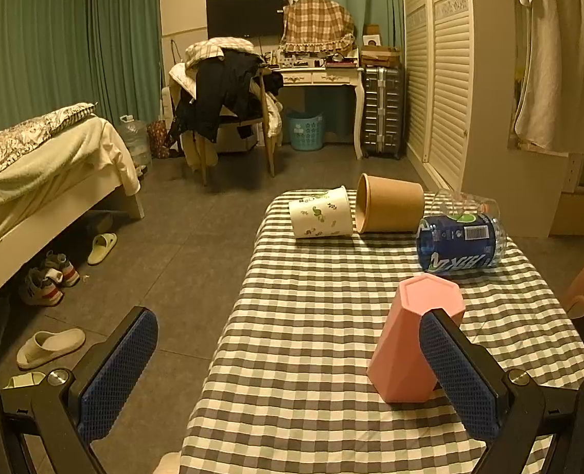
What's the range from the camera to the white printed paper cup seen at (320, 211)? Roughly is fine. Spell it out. Seventeen inches
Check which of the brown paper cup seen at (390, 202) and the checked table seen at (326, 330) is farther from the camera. The brown paper cup
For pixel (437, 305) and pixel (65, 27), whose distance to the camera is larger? Pixel (65, 27)
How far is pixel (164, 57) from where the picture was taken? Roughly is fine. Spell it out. One hundred two inches
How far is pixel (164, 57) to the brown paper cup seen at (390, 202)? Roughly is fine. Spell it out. One hundred twenty-two inches
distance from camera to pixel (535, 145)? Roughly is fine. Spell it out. Forty-two inches
